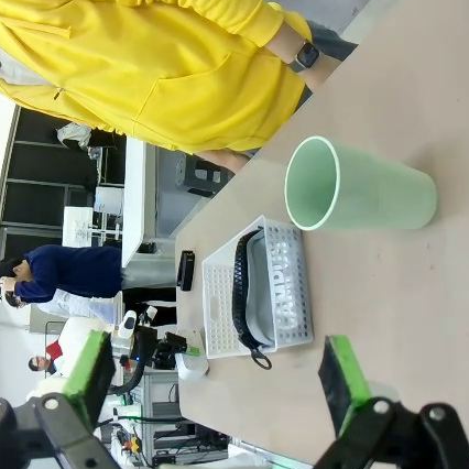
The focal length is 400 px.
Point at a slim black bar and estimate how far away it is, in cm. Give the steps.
Position in the image: (185, 270)
Edge pixels: (183, 291), (188, 250)
Span in the image = sqrt((188 - 183)**2 + (291 - 250)**2) = 41 px
True span ~ 12.3 cm
Depth = focal length * true span / span in the image = 400 * 12.3 / 41 = 120.0 cm
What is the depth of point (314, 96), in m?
0.62
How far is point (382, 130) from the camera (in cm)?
46.7
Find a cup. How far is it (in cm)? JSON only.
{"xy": [358, 196], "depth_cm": 32.9}
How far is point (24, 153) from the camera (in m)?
5.61
